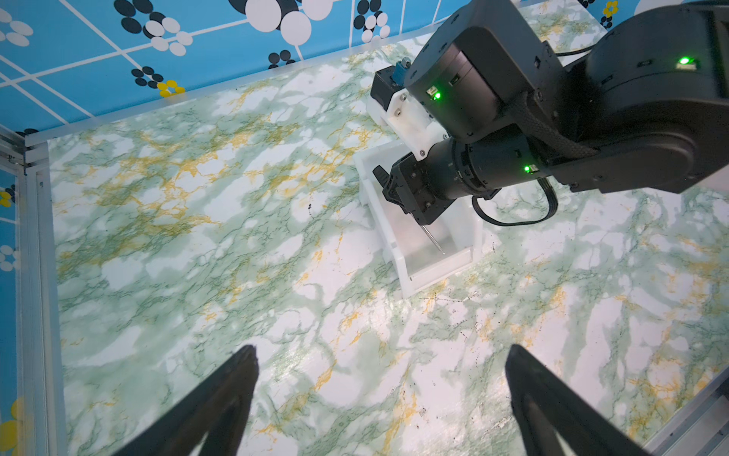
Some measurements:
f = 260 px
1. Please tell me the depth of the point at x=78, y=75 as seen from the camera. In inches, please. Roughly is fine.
14
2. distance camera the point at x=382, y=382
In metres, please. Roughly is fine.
0.32
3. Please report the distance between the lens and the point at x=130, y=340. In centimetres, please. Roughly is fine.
31
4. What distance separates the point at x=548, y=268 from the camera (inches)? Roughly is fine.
15
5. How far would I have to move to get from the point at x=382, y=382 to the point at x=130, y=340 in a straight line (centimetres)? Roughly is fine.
31
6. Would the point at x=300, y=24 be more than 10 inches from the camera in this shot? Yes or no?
yes
